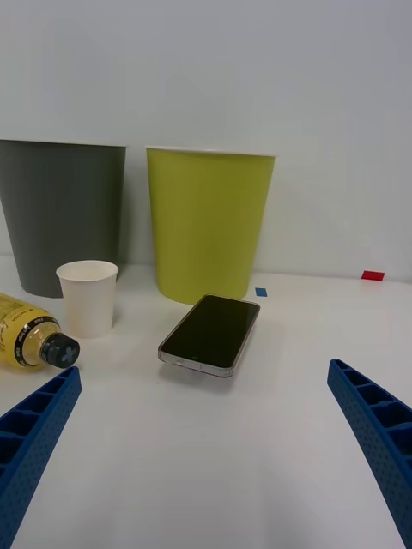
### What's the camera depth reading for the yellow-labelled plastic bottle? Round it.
The yellow-labelled plastic bottle has a depth from the camera of 13 inches.

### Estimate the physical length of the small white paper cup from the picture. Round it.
The real-world length of the small white paper cup comes to approximately 4 inches.

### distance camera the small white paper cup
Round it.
Measured from the camera, the small white paper cup is 15 inches away.

